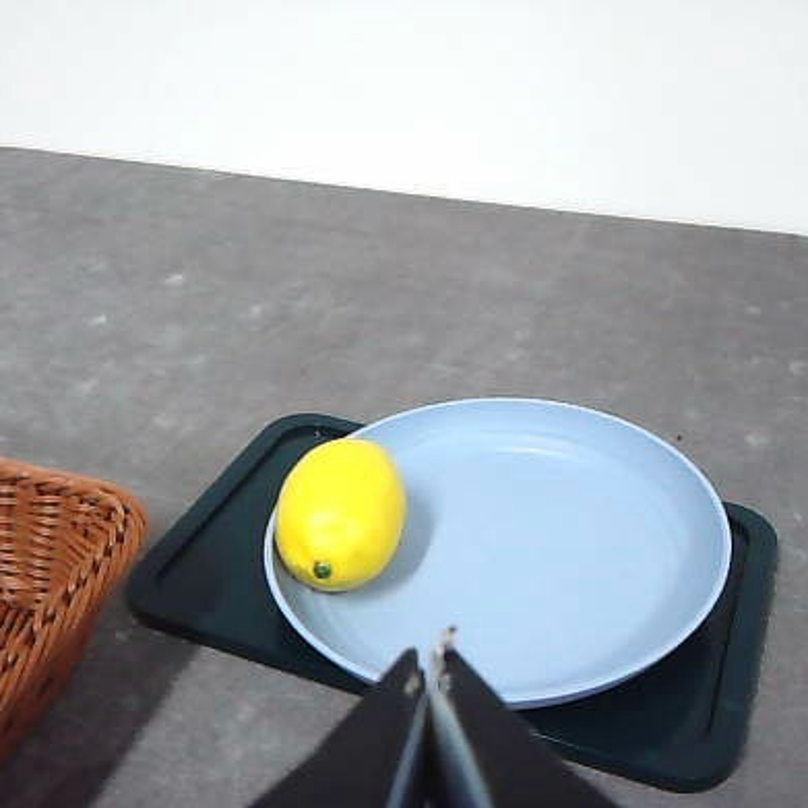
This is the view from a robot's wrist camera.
| closer to camera (the flat black tray vs the light-blue plate) | The flat black tray |
| the yellow lemon - width | 2.1 inches |
| estimated 3D distance, the brown wicker basket at pixel (1,600) to the yellow lemon at pixel (339,513) | 6.2 inches |
